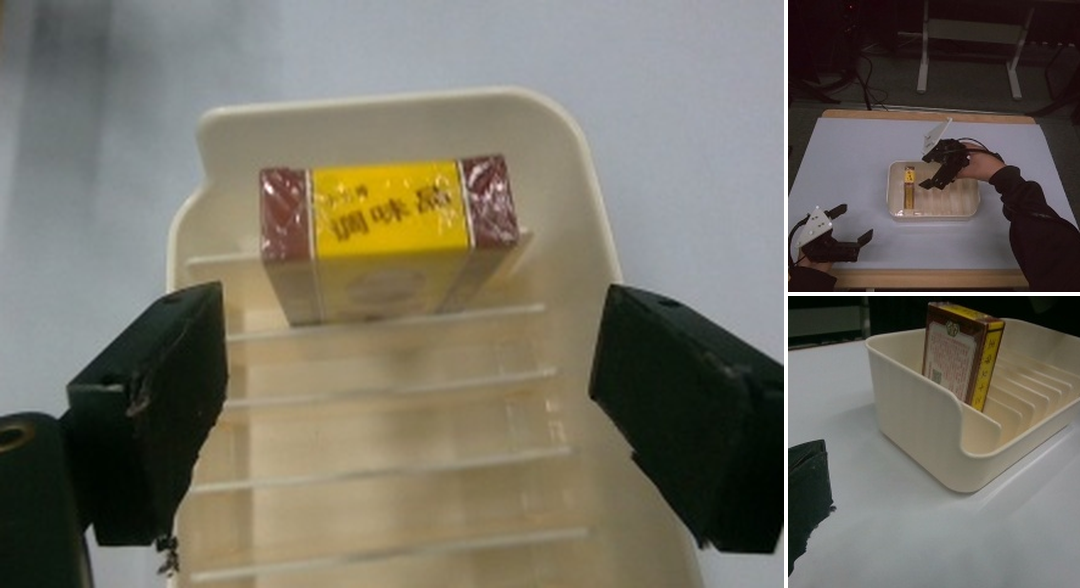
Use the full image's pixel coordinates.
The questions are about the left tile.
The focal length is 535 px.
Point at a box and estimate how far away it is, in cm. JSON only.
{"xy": [390, 241], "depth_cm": 12.1}
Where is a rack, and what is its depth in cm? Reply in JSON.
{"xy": [575, 195], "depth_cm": 17.0}
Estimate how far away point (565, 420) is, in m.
0.176
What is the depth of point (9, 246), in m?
0.253
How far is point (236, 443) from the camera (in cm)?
22.7
